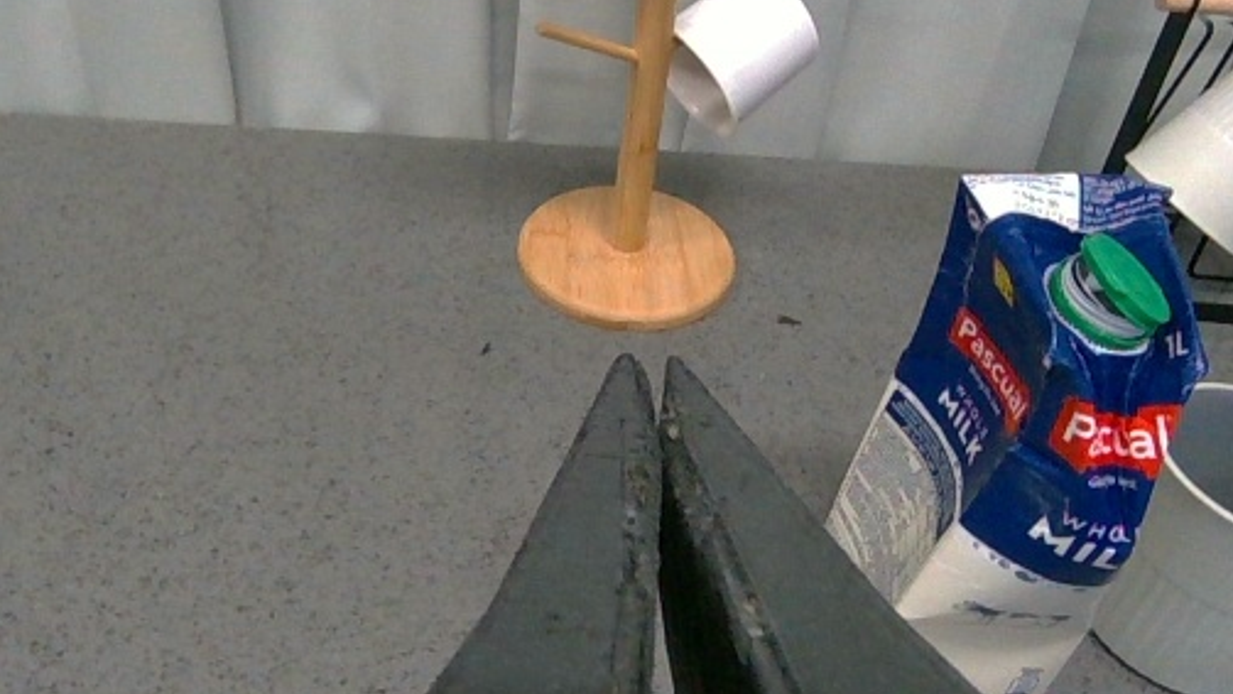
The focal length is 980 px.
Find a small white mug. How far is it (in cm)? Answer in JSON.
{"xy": [746, 38], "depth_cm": 50.7}
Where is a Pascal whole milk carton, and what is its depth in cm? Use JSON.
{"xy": [991, 503], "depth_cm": 29.4}
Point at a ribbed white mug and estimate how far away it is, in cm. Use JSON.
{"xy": [1219, 594], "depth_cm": 34.6}
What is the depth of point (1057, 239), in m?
0.28
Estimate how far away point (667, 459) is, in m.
0.08
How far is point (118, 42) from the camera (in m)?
0.68
